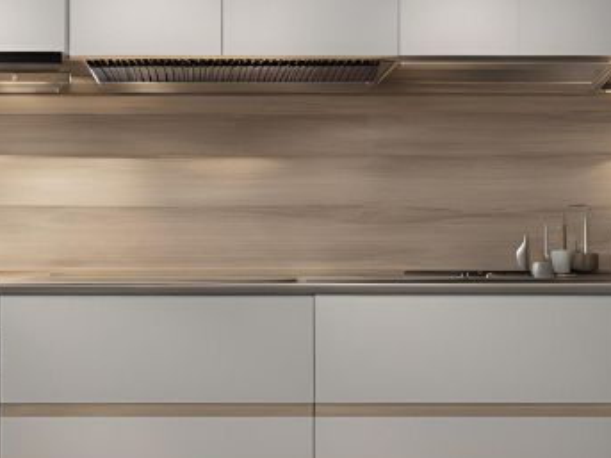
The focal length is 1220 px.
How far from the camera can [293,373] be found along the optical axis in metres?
4.12

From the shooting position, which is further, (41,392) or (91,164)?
(91,164)

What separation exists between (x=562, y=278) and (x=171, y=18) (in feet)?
5.66

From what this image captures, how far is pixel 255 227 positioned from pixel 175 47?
86 centimetres

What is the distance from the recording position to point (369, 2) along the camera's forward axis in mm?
4341

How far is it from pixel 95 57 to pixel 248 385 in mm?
1281

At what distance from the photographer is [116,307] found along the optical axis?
13.3 ft

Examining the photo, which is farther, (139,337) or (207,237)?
(207,237)

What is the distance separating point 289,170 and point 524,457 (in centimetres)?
141

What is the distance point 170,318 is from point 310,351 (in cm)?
48

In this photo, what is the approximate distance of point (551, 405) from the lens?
422 cm

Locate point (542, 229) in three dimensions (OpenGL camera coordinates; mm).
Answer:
(913, 1, -4925)

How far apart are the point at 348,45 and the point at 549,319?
3.81 feet

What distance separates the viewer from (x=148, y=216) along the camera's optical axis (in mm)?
4769

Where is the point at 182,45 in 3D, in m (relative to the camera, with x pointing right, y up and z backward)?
(-0.43, 0.65, -4.29)

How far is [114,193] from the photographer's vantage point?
476 cm

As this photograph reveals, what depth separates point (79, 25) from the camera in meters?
4.24

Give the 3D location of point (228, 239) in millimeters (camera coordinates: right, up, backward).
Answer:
(-304, -42, -4801)

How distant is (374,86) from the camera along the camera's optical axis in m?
4.77

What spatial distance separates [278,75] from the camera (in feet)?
15.0
